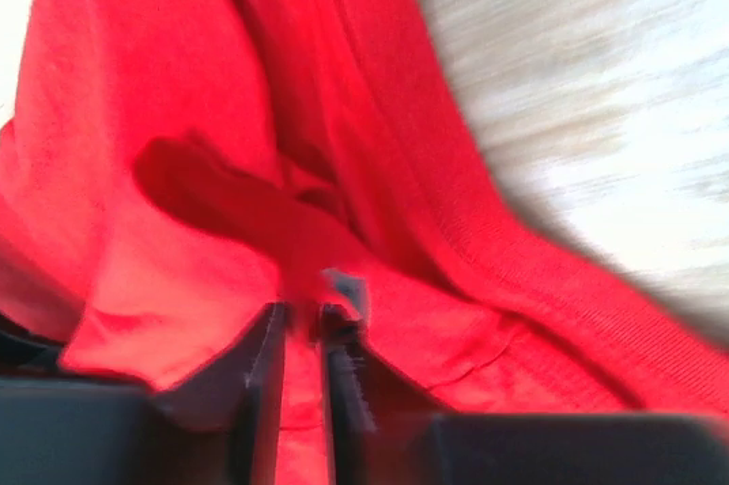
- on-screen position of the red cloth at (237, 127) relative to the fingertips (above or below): Above
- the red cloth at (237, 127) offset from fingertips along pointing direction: 40 mm
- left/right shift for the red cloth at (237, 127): Left by 18 mm
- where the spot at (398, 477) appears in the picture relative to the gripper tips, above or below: Below
